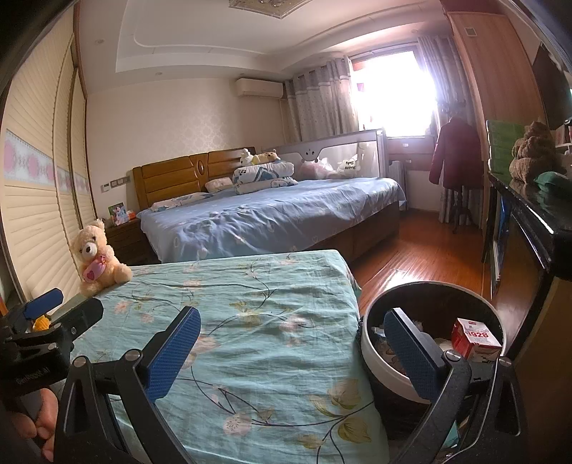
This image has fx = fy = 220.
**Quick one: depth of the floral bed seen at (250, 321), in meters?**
Roughly 0.323 m.

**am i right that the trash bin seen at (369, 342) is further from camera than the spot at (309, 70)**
No.

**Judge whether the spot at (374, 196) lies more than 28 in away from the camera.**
Yes.

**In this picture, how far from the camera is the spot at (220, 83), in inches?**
The camera is 98.1 in from the spot at (220, 83).

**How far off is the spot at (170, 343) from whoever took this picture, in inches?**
I'd estimate 3.0 in.

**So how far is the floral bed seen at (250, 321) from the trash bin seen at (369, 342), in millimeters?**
They're about 185 mm apart.

